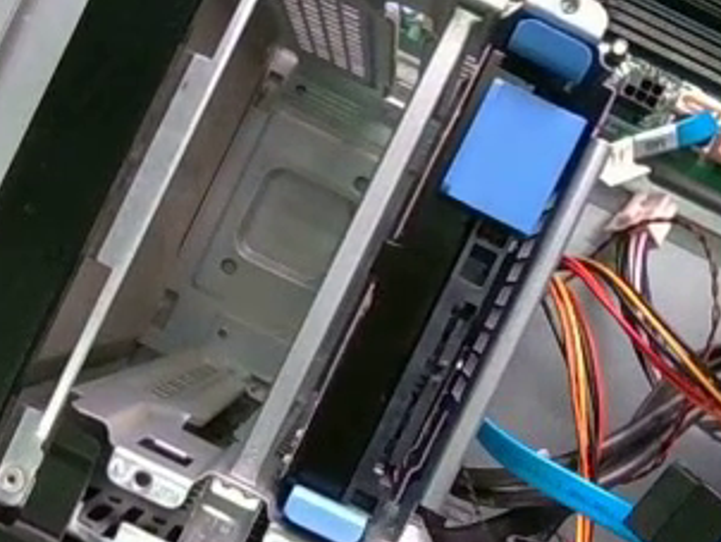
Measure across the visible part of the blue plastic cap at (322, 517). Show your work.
Physical size ≈ 1.7 cm
Edge pixels: (284, 501), (364, 534)
Apparent size = √((364 − 284)² + (534 − 501)²) = 87 px
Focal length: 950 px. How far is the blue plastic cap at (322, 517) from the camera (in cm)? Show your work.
Distance = focal length × physical size / apparent size = 950 × 1.7 / 87 = 18.6 cm
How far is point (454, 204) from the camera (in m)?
0.199
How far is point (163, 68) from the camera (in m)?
0.179
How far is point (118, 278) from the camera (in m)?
0.186
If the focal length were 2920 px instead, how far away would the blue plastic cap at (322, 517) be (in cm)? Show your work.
Distance = focal length × physical size / apparent size = 2920 × 1.7 / 87 = 57.1 cm
